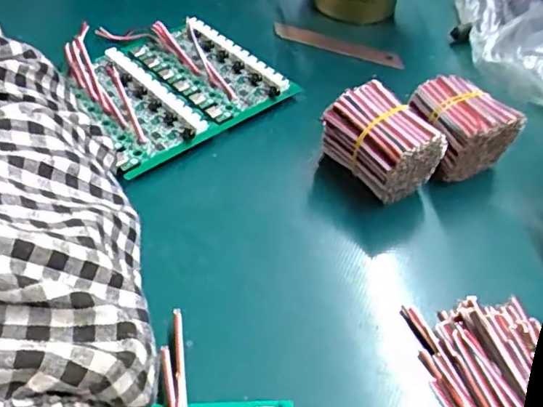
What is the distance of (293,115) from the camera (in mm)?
337

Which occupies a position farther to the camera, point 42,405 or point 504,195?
point 504,195

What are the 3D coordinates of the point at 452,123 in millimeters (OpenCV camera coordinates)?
(92, -41, 284)

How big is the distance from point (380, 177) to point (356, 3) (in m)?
0.181

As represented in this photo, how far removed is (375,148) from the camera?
0.268 m

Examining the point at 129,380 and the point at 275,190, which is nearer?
the point at 129,380

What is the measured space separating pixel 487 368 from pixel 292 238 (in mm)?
105

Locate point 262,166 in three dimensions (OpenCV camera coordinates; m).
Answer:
(-0.005, -0.021, 0.310)

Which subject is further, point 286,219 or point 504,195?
point 504,195

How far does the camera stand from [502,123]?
0.276 metres

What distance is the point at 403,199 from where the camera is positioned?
0.292m

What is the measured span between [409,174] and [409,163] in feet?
0.047

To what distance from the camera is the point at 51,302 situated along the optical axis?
0.163 meters

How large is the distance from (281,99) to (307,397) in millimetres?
182

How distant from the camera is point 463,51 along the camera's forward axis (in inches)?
15.29

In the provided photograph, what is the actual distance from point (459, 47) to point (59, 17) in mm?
353

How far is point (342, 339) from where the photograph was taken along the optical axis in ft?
0.785

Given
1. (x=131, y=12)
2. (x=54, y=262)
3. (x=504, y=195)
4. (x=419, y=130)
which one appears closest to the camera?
(x=54, y=262)

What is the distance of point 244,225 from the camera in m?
0.281

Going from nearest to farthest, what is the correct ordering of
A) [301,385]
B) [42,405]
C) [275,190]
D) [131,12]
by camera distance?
[42,405] → [301,385] → [275,190] → [131,12]

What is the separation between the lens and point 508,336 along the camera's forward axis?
0.742 ft

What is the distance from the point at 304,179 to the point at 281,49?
0.134 metres

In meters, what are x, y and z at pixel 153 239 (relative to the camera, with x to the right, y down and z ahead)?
(-0.058, 0.018, 0.273)
